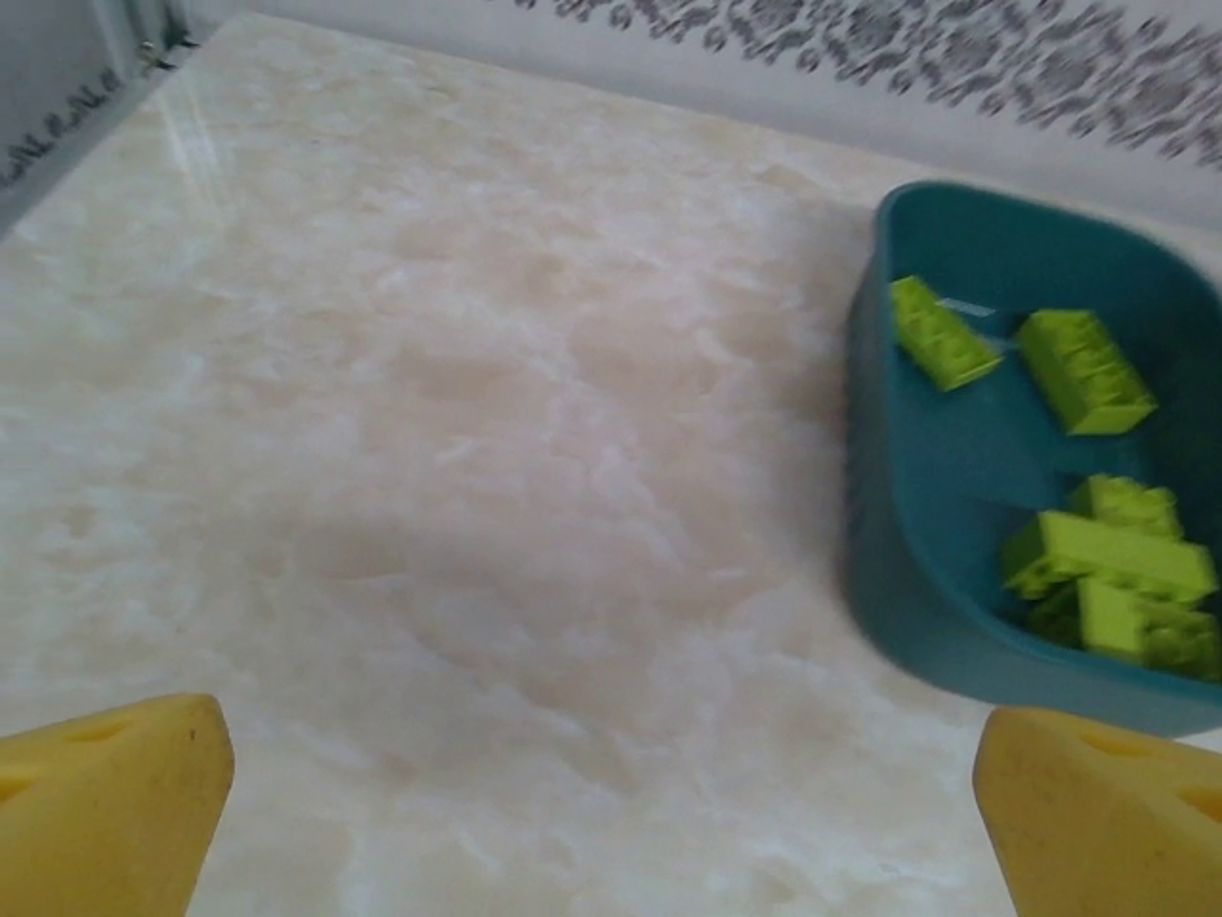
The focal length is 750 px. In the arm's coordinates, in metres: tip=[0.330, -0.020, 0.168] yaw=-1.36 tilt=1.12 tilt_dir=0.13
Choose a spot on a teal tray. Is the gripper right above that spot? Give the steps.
Teal tray: pixel (898, 554)
Where the gripper would land: (509, 911)
Gap right in the image ≈ 0.112 m
Gap up in the image ≈ 0.096 m
Image right, in the arm's axes = (cos(yaw), sin(yaw)) = (cos(-1.36), sin(-1.36)) = (0.209, -0.978)
Image up, in the arm's axes = (-sin(yaw), cos(yaw)) = (0.978, 0.209)
Move = gap right × image right + gap up × image up = 0.112 × (0.209, -0.978) + 0.096 × (0.978, 0.209) = (0.117, -0.089) m
Target = tip + move = (0.330, -0.020) + (0.117, -0.089) = (0.447, -0.109) m
Distance to move = √(0.117² + (-0.089)²) = 0.147 m
Lined up (within 0.02 m)? 0.147 ≥ 0.02, so no
